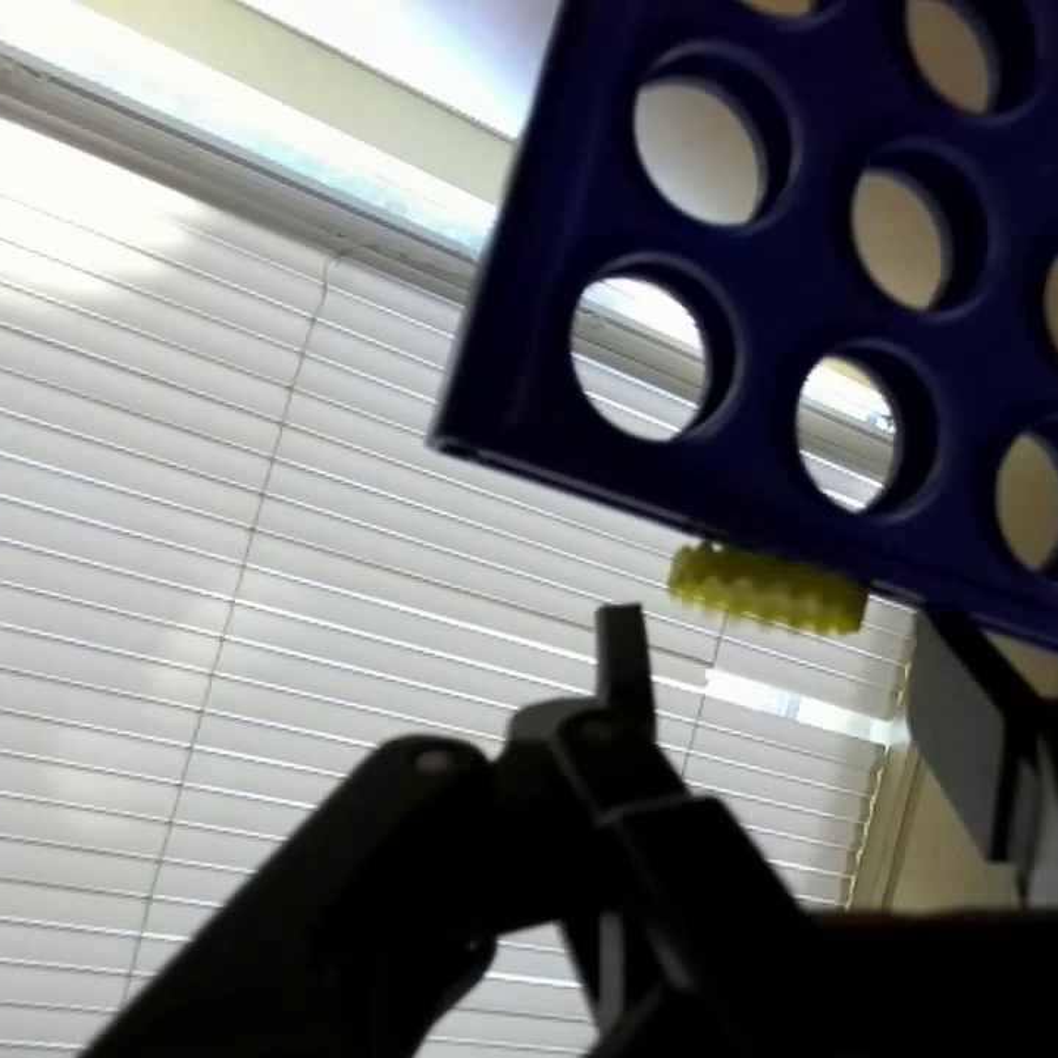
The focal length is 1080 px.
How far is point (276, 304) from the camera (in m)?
0.627
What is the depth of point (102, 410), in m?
0.587
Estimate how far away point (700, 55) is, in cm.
15.3
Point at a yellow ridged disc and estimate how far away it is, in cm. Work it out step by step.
Location: (767, 589)
Opposite edges: (671, 567), (864, 611)
Span in pixels = sqrt((864 - 671)^2 + (611 - 567)^2) = 198 px
Real span ≈ 2.9 cm
Distance from the camera = focal length * real span / span in pixels = 1080 * 2.9 / 198 = 15.8 cm
